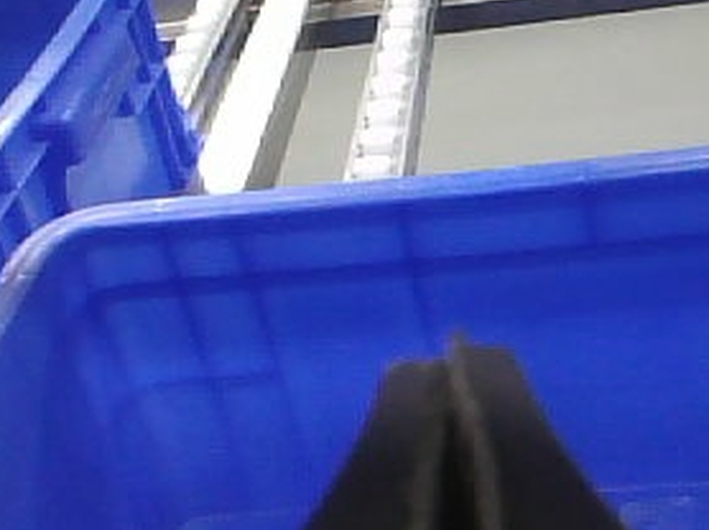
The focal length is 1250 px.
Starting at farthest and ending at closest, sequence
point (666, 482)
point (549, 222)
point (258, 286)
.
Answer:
point (666, 482) > point (258, 286) > point (549, 222)

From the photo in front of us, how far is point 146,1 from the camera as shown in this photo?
0.764 metres

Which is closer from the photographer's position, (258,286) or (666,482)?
(258,286)

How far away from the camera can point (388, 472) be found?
0.306 ft

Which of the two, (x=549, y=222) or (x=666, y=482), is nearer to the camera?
(x=549, y=222)

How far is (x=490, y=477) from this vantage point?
3.61 inches

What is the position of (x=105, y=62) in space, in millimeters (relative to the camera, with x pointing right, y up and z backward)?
(-136, 111, -687)

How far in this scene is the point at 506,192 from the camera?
0.459 m

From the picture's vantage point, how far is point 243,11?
110.5cm

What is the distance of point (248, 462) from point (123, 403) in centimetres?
6.1

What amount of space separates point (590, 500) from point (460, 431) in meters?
0.013

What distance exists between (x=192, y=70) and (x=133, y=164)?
26.6 centimetres

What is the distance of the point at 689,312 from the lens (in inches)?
18.93

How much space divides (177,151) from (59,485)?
0.347 metres

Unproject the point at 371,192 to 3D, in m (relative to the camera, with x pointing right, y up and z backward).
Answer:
(0.006, 0.027, -0.473)

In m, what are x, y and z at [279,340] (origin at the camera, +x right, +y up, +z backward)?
(-0.030, -0.030, -0.513)

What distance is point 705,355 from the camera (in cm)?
49.3

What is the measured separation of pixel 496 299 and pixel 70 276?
0.164 m

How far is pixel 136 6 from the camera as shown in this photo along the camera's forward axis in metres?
0.741

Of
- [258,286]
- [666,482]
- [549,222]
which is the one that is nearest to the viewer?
[549,222]

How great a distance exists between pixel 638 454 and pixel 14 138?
12.25 inches

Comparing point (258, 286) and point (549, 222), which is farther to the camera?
point (258, 286)

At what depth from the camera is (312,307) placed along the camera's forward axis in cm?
50.1
